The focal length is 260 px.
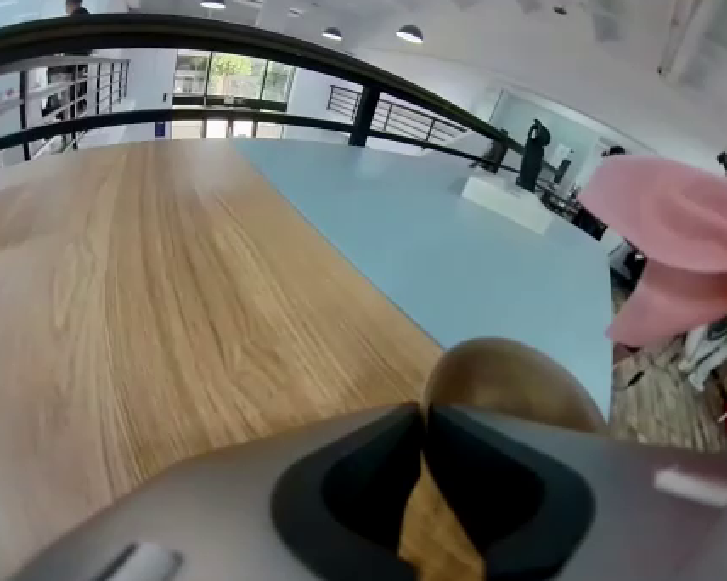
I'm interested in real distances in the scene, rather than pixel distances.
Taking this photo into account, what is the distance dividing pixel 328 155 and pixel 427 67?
6.398 metres

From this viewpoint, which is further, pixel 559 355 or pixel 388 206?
pixel 388 206

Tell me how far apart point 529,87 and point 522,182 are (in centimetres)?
380.6

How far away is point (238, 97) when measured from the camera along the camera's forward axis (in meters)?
6.140

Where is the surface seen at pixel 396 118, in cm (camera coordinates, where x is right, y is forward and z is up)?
(67.6, 562.2, 431.8)

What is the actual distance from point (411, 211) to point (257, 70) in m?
8.555

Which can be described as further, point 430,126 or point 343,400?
point 430,126

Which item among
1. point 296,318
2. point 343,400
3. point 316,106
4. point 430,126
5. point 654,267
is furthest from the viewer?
point 316,106

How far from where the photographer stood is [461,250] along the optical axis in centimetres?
36.0

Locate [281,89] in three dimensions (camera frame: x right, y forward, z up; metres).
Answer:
(-2.751, 6.534, 5.940)

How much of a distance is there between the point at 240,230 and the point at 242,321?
0.130 m

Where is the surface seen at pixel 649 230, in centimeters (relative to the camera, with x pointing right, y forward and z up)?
(12.2, 6.7, 2.5)

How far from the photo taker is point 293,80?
6444 millimetres

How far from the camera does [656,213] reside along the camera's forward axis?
0.064 metres

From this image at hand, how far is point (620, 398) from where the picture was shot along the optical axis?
1143mm

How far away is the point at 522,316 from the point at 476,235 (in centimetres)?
21.3

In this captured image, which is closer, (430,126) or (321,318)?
(321,318)

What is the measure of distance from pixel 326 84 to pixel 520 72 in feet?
18.887

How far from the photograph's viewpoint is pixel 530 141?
147.9cm

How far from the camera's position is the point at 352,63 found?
0.687 m

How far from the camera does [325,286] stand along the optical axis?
235 millimetres

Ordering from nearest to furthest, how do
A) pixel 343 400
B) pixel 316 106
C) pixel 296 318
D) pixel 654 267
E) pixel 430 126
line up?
pixel 654 267 < pixel 343 400 < pixel 296 318 < pixel 430 126 < pixel 316 106

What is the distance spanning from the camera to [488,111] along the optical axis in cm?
408.4
